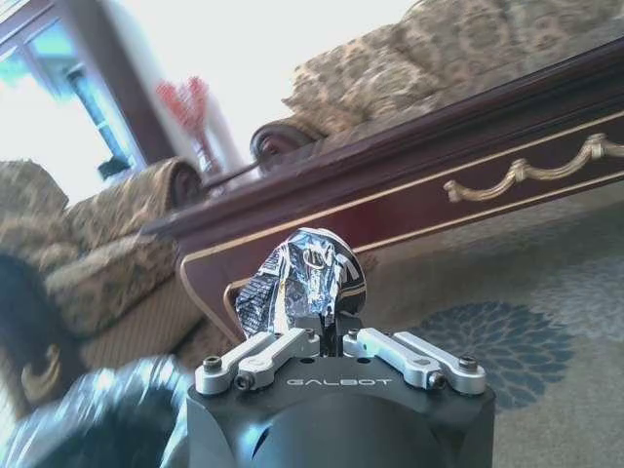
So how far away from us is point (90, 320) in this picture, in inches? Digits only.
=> 41.6
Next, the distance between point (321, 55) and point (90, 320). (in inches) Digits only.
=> 77.6
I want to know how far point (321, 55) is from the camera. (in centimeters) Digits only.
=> 232.2
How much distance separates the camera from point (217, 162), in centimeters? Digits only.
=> 294.9
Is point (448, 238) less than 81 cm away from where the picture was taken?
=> no
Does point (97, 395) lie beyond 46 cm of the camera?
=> no
